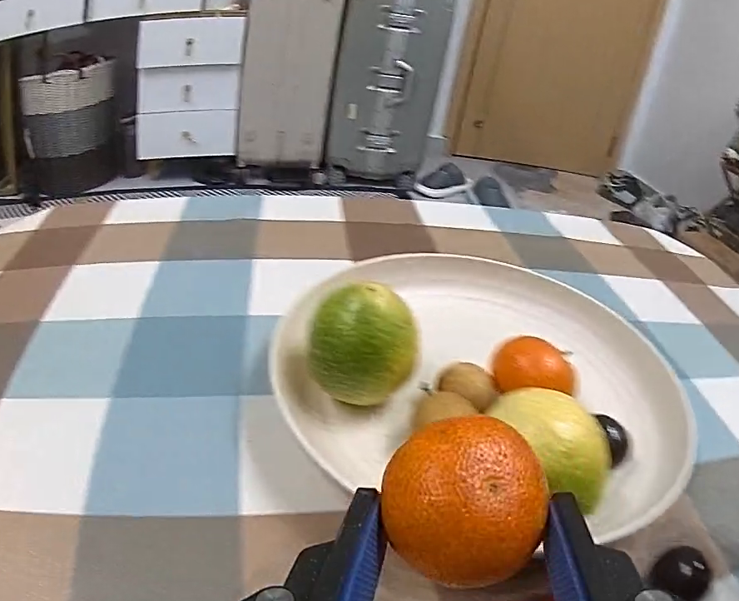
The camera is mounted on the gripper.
Operator: what depth is the surface at (238, 507) at
Robot: I'd say 19.7 cm.
Operator: distance from camera to the surface at (199, 496)?
Robot: I'd say 19.9 cm.
Operator: Range to the surface at (573, 1)?
Robot: Depth: 225.4 cm.
Operator: How far is the surface at (573, 1) from the surface at (156, 469)?
Robot: Approximately 288.7 cm.
Operator: I'm wondering how far the surface at (238, 507) is from the surface at (199, 496).
Robot: roughly 1.8 cm
